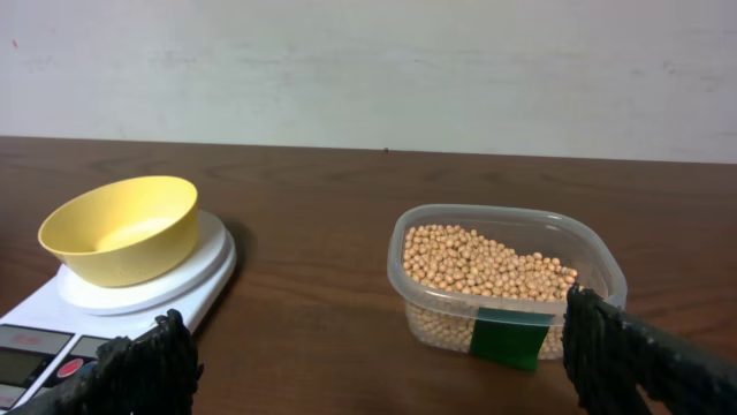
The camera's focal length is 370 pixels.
Prompt: How far off is the spot at pixel 524,250 from whoever took this picture, in centimetres? Round it. Leave out the unit.
Response: 32

Prompt: I want to know how far the spot at pixel 545,53 is from the camera. (in centimetres) Round it. Leave out the unit.
Response: 52

Prompt: Compare the depth of the spot at pixel 700,261 and the spot at pixel 65,186; which is closer to the camera?
Response: spot at pixel 700,261

Prompt: From this vantage point, how far off is the spot at pixel 476,163, in centimetres? Round it. Leave out the unit.
Response: 58

Prompt: Find the distance between the spot at pixel 118,228 and the camera. (in centimetres) Round it. Leave out the unit.
Response: 35

Prompt: What depth would a depth sensor at the camera report for the spot at pixel 707,195, in centimetres? Round it. Leave out the unit.
Response: 48

